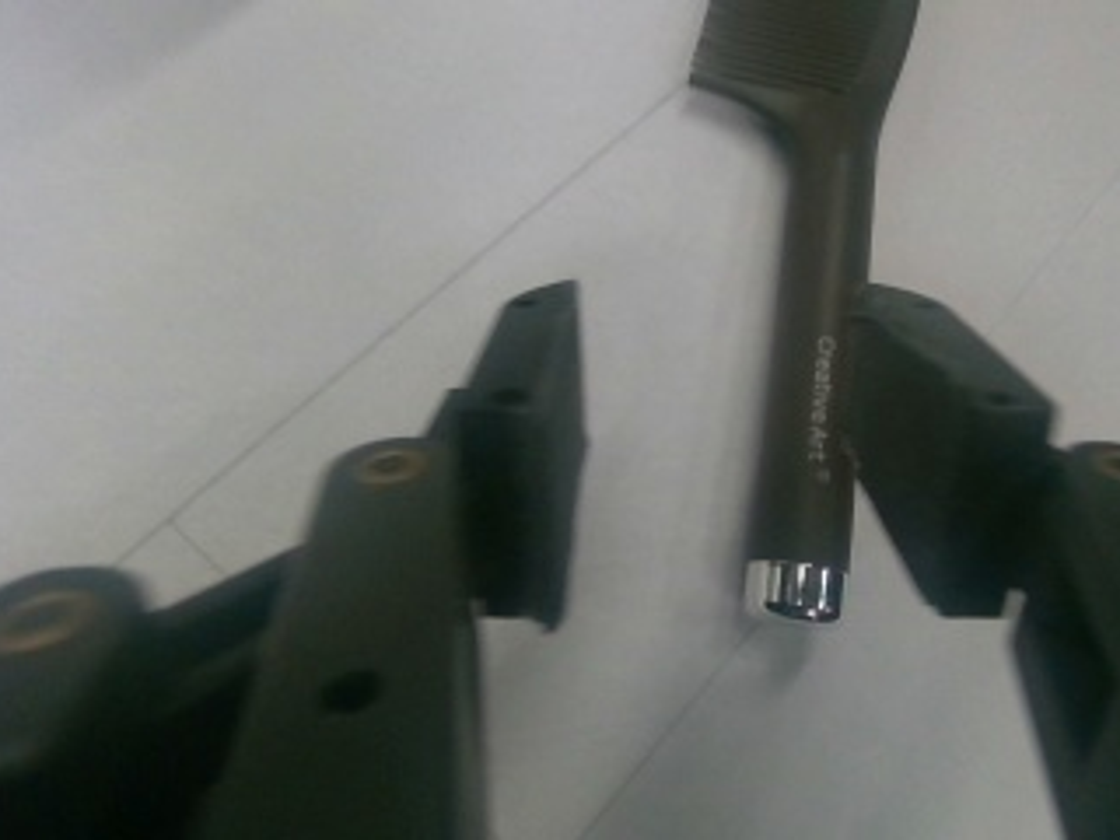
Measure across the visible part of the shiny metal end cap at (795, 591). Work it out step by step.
Real size ≈ 1.7 cm
Endpoints: (747, 591), (841, 591)
Size in the image = 841 - 747 = 94 px
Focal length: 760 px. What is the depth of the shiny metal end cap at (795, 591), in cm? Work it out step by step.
Depth = focal length · real size / size in the image = 760 · 1.7 / 94 = 13.7 cm
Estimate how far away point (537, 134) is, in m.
0.166
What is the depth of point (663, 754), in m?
0.143
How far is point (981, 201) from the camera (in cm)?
18.5
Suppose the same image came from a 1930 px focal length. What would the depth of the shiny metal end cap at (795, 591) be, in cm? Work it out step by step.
Depth = focal length · real size / size in the image = 1930 · 1.7 / 94 = 34.9 cm
